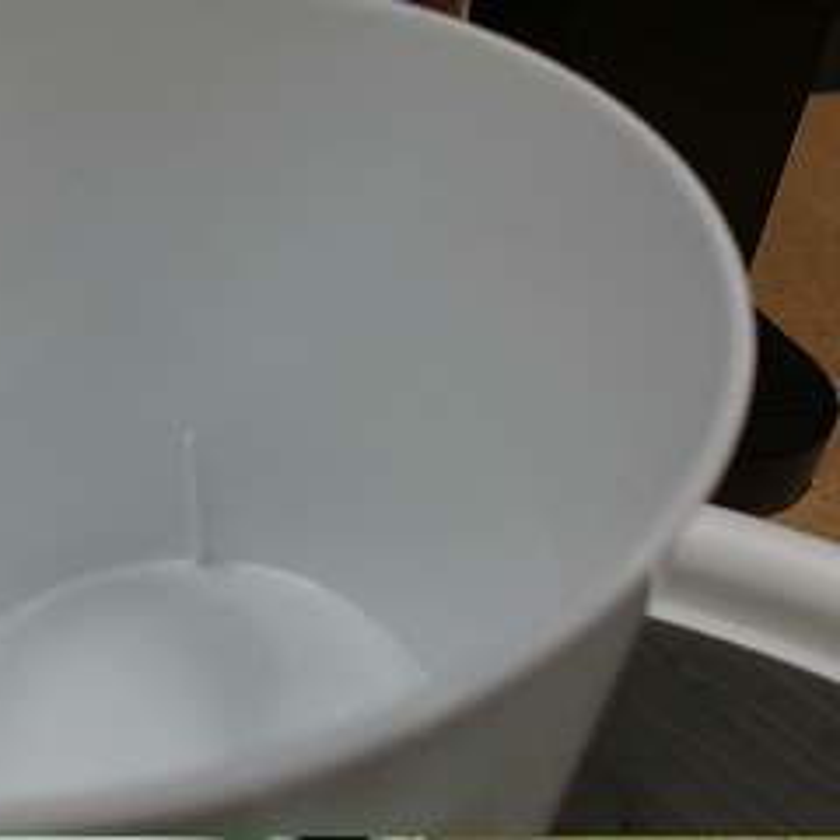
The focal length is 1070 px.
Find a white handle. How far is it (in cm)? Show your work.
Position in the image: (771, 561)
Edge pixels: (739, 644), (780, 525)
Size in the image = sqrt((780 - 739)**2 + (644 - 525)**2) = 126 px
Physical size ~ 1.8 cm
Distance = focal length * physical size / size in the image = 1070 * 1.8 / 126 = 15.3 cm
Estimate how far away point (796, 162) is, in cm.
69.3
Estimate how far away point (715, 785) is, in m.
0.130
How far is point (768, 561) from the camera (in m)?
0.148
